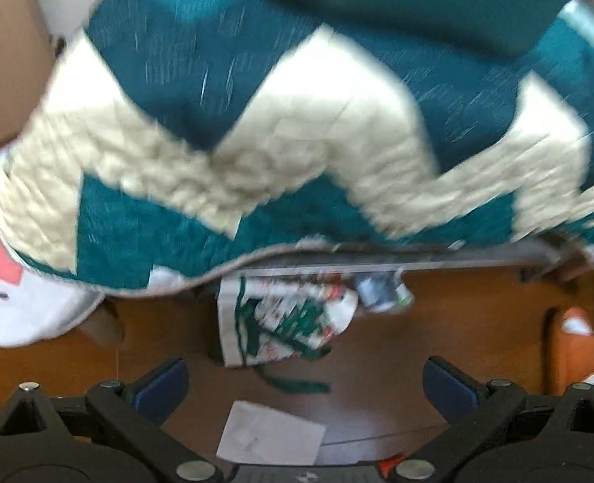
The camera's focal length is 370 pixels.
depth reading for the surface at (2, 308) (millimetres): 303
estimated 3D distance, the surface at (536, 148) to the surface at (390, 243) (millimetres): 157
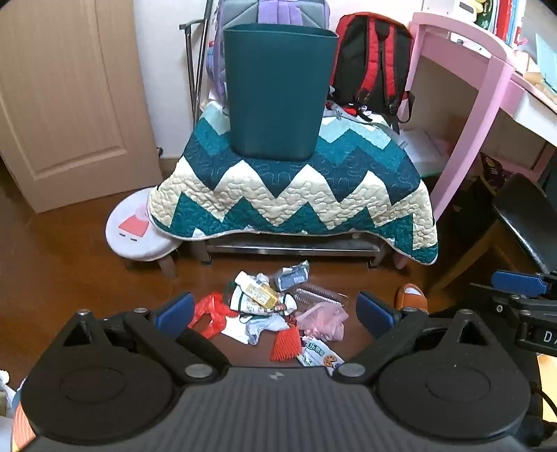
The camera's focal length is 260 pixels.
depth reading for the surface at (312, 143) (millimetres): 546
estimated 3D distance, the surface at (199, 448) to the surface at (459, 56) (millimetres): 818
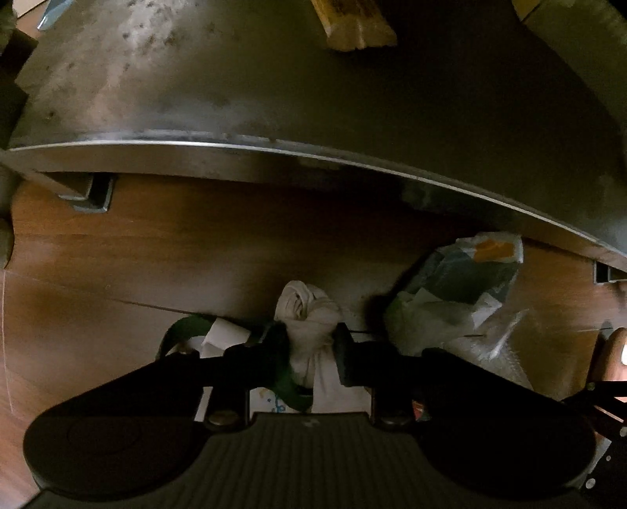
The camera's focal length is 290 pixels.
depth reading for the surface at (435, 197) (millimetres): 109
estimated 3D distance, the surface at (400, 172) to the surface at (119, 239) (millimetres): 181
